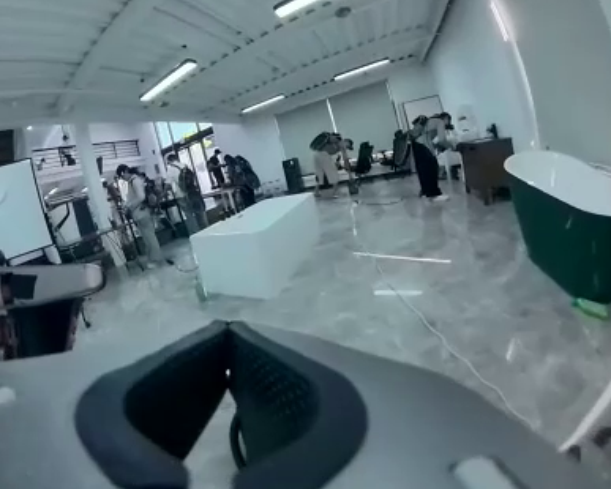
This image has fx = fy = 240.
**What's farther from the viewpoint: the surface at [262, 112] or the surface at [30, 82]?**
surface at [262, 112]

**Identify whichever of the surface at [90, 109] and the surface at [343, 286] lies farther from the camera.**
surface at [90, 109]

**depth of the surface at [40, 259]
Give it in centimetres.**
235

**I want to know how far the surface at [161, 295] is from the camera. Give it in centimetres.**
212

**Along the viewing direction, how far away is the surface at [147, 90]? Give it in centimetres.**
245

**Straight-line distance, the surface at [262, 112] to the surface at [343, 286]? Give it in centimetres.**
414

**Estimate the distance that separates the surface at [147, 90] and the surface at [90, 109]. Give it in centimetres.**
123

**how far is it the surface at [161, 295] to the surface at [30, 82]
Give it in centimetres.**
323

